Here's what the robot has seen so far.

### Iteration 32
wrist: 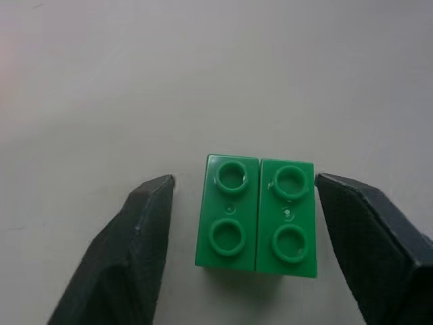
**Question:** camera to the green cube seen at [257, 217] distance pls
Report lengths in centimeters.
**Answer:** Roughly 8.4 centimetres


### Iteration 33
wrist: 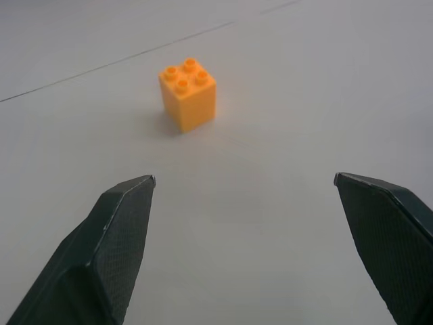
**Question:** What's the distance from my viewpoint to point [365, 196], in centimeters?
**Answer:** Roughly 8.0 centimetres

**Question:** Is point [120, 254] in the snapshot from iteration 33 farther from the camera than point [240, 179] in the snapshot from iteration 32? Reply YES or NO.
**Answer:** NO

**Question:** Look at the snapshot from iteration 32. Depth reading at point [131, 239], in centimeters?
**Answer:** Roughly 6.3 centimetres

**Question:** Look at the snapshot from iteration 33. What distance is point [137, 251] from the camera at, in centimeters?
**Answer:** Roughly 7.8 centimetres

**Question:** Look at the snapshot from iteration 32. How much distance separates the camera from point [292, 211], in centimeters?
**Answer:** Roughly 8.3 centimetres

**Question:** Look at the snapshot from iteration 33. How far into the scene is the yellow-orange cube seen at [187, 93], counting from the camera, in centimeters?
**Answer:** Roughly 18.5 centimetres

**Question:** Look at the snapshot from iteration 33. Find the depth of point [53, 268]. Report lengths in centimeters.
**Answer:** Roughly 5.5 centimetres

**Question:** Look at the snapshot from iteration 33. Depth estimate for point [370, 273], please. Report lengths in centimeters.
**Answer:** Roughly 7.8 centimetres

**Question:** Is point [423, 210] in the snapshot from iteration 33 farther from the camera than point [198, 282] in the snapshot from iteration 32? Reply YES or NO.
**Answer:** NO

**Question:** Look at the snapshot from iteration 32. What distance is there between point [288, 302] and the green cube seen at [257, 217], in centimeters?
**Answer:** Roughly 3.3 centimetres

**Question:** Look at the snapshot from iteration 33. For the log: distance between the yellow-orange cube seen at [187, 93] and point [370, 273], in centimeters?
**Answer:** Roughly 15.0 centimetres

